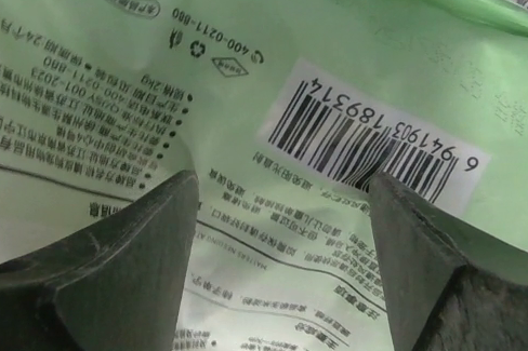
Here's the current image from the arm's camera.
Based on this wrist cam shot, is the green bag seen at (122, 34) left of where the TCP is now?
yes
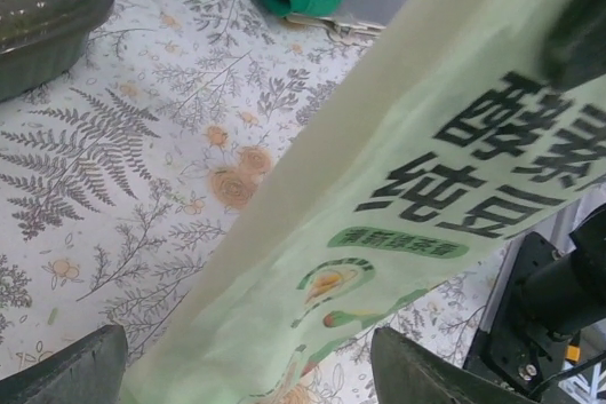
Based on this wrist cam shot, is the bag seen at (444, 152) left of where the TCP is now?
no
